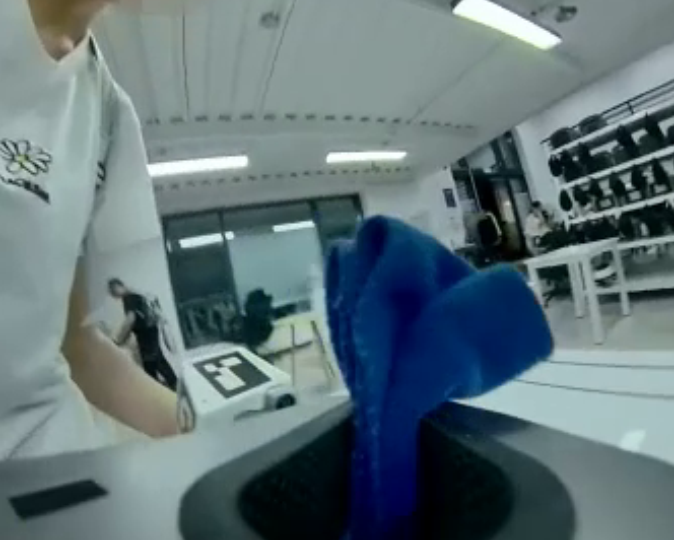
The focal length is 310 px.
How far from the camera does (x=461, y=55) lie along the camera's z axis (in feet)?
7.847

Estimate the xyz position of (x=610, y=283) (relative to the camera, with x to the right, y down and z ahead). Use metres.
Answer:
(2.863, 0.187, 2.476)

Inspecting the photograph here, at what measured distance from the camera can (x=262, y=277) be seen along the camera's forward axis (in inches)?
195.29

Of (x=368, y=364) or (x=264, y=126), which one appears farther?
(x=264, y=126)

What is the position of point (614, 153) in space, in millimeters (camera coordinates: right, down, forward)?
(2703, -1146, 2145)

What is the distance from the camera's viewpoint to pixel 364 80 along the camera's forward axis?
2.718m

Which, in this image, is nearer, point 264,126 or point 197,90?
point 197,90

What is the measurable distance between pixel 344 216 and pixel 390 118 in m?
2.100

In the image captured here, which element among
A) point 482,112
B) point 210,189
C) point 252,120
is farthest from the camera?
point 210,189

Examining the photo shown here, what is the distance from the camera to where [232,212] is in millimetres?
4900

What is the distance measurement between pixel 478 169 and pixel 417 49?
3534 mm

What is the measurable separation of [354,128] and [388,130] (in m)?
0.493

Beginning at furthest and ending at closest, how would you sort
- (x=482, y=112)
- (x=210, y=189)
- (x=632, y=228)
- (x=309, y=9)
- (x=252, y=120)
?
(x=210, y=189), (x=482, y=112), (x=252, y=120), (x=632, y=228), (x=309, y=9)

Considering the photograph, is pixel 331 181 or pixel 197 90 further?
pixel 331 181

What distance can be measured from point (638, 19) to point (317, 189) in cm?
493.1

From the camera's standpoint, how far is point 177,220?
4678mm

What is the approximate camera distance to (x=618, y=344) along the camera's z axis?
171.6cm

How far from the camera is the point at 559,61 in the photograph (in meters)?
2.251

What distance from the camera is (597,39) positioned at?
6.506 ft

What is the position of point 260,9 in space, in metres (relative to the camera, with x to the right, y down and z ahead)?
(-0.580, -1.726, 1.669)

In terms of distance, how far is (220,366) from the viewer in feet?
0.831

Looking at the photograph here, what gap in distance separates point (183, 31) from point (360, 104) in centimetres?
199.8

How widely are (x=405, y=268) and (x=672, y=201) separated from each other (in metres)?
3.508
